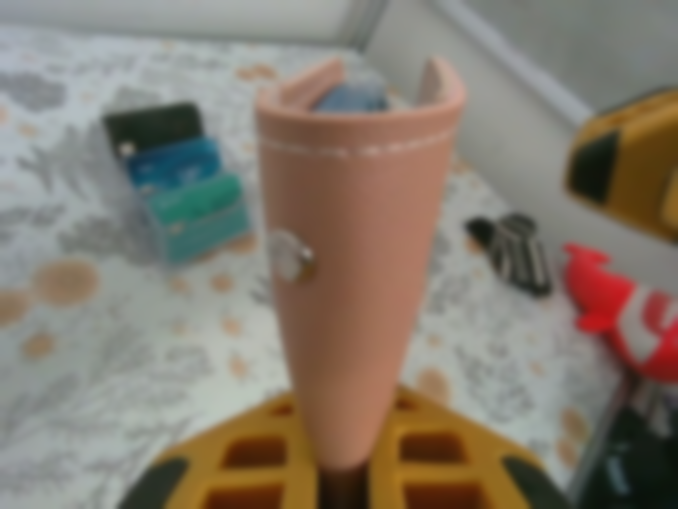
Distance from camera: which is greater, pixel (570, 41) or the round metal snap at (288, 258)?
Pixel (570, 41)
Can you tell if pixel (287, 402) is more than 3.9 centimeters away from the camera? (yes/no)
Yes
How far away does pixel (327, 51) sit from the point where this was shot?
75.6 centimeters
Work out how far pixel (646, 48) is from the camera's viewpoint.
58.6 centimeters
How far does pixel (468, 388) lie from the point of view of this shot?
41.5 centimeters
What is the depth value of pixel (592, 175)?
14.5 centimeters
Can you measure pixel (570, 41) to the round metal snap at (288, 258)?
78.2 centimeters
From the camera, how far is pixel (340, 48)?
79.4 centimeters
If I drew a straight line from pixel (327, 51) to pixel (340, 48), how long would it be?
5.2 centimeters
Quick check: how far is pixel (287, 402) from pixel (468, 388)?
37.7 centimeters
